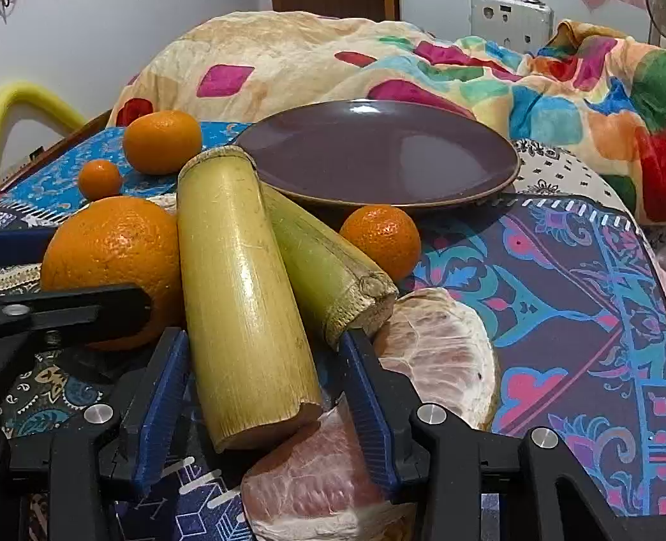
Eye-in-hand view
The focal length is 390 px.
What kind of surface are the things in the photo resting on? They are resting on colourful patterned cloths.
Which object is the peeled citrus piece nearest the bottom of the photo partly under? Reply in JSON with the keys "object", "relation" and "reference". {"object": "peeled citrus piece", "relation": "under", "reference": "yellowish cane piece"}
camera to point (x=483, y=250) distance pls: approx. 7.6 in
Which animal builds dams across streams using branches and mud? The beaver
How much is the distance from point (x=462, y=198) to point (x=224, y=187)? approx. 4.8 in
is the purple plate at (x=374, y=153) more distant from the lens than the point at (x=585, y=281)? yes
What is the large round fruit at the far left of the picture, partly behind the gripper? An orange citrus fruit
